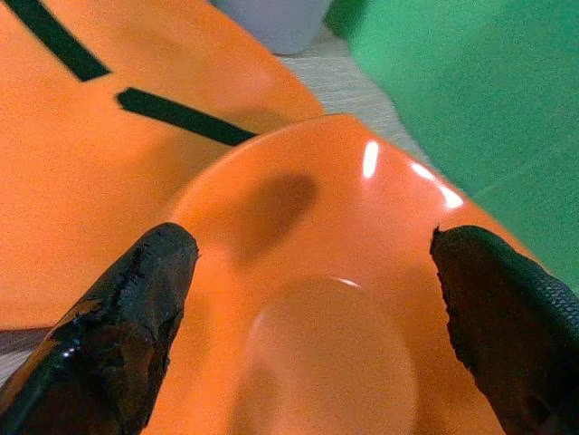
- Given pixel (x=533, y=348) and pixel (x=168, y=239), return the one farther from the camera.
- pixel (x=168, y=239)
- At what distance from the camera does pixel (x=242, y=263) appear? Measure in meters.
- 0.141 metres
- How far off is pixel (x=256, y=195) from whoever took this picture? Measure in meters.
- 0.141 metres
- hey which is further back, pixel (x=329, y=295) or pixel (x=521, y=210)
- pixel (x=521, y=210)
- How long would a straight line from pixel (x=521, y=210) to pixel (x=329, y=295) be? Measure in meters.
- 0.158 metres
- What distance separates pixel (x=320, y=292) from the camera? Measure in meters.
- 0.166 metres
